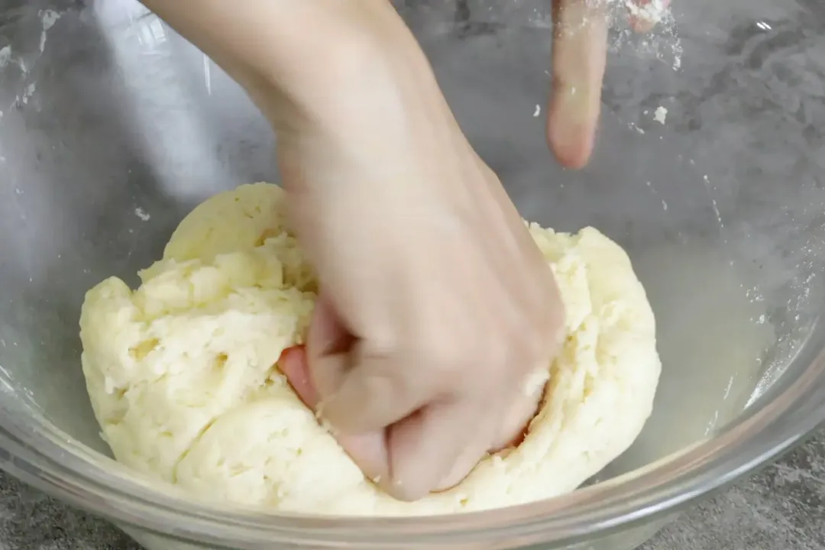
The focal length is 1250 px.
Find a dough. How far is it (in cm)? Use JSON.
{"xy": [253, 418], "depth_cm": 41.8}
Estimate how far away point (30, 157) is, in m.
0.486
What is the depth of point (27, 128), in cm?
48.6
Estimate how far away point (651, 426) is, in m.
0.464
